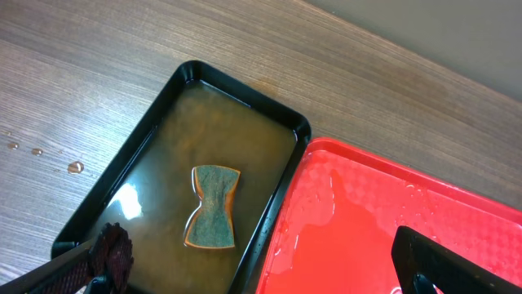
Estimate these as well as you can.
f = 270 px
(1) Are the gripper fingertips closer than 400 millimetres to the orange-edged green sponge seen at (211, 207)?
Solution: yes
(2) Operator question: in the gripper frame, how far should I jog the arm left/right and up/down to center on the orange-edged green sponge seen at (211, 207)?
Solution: left 55 millimetres and down 116 millimetres
